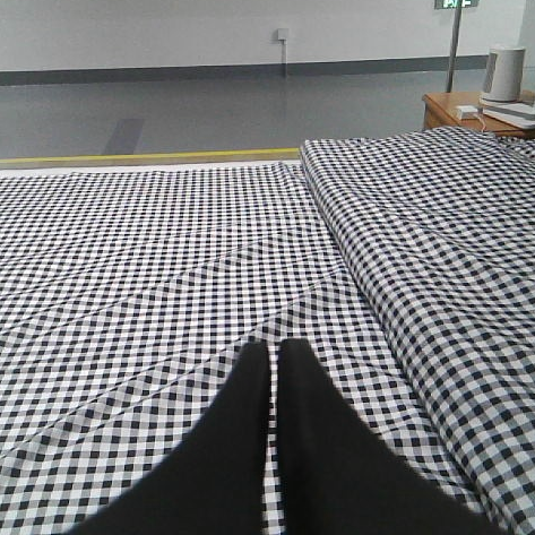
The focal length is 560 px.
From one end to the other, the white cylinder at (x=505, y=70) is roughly 0.18 m.
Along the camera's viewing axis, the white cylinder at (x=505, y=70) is 1.90 m out.
